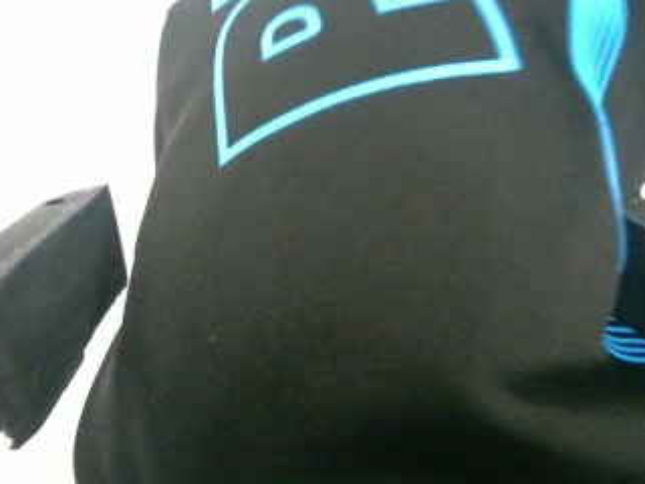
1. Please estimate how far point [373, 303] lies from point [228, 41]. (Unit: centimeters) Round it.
Around 4 centimeters
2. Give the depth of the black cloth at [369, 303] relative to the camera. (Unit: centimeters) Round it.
Around 5 centimeters
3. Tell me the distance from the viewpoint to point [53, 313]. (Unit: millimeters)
Around 75 millimeters
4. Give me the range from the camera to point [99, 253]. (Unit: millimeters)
Around 89 millimeters
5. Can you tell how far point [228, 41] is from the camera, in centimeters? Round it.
Around 6 centimeters
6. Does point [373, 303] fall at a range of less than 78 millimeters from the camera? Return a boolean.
True
